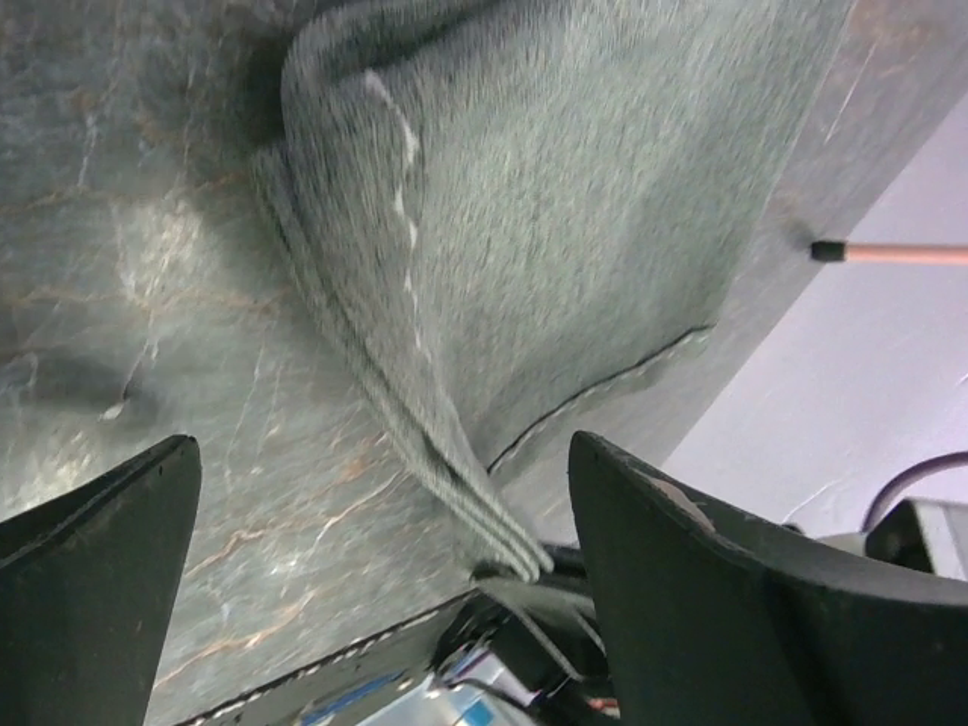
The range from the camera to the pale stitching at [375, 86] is 121 mm.
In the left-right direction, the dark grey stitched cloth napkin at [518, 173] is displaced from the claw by 38 mm right.
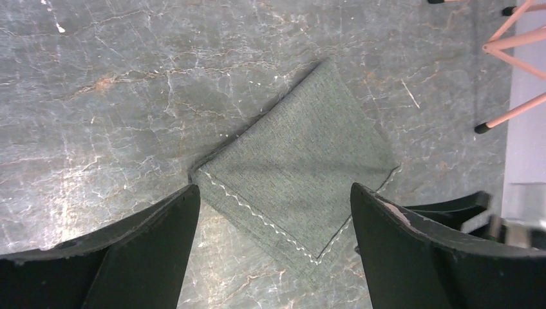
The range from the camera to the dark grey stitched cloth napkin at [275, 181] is 368 mm.
